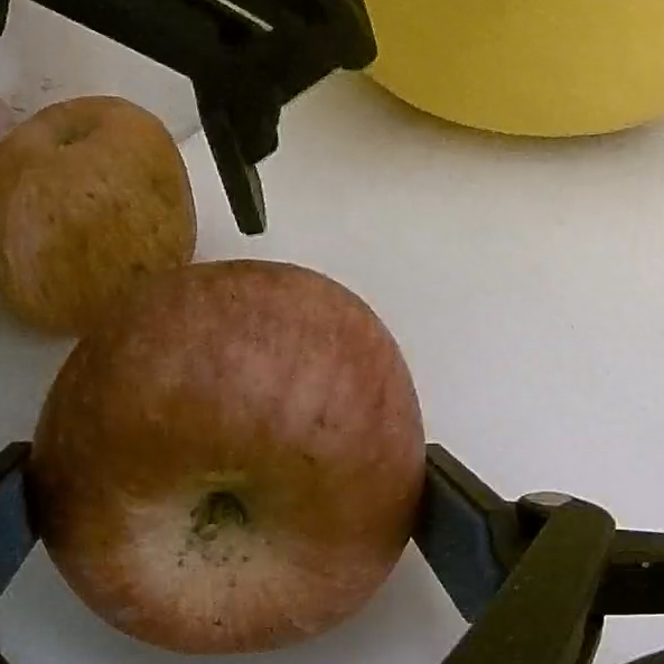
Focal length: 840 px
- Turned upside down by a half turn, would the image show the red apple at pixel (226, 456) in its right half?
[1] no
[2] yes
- 2
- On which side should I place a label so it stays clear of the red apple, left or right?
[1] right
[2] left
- 1
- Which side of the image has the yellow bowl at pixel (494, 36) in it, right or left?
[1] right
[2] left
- 1
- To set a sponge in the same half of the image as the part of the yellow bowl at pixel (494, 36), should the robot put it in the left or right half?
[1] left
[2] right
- 2
